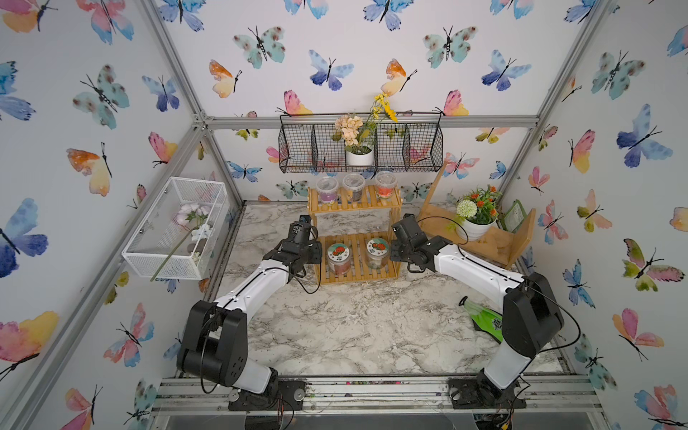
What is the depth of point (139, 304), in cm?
71.3
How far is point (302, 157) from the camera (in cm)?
102.9
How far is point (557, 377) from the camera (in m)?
0.79
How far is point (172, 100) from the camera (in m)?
0.83
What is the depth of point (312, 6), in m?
0.73
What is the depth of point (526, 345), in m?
0.47
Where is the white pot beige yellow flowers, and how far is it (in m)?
(357, 132), 0.838 m
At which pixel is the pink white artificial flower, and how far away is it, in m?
(190, 215), 0.752 m
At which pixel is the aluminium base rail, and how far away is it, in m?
(543, 394), 0.764 m
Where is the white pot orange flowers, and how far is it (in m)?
(476, 215), 0.914 m
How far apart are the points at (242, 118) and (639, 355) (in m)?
1.31
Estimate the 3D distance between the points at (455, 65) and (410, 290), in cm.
74.6
